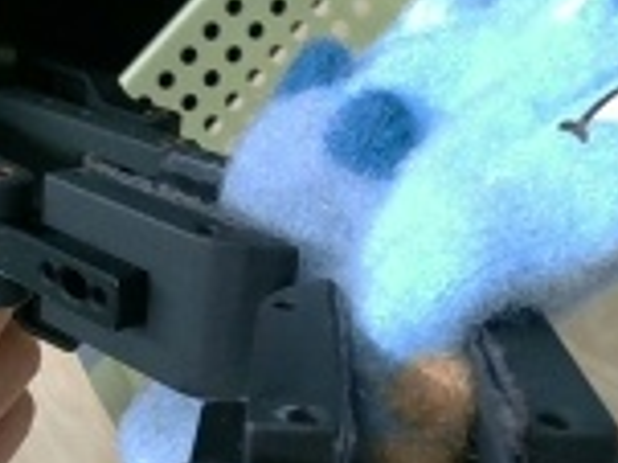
How far off is the surface at (509,370) from whoever took this picture? A rough figure will do. Answer in a sentence.
Answer: The depth is 0.08 m.
How far away from the viewer does the surface at (10,88) sit? A rough figure will do. Tell me briefly.
Answer: Approximately 0.19 m.
which one closer to camera, the surface at (182,202) or the surface at (525,47)? Answer in a sentence.
Answer: The closer one is the surface at (525,47).
How far does the camera sit from the surface at (272,329)? A rough figure will do. Tell me briefly.
Answer: About 0.09 m.
How much depth separates the surface at (87,272) from the surface at (206,2)? A rough figure will do. Answer in a sentence.
Answer: That's about 0.28 m.
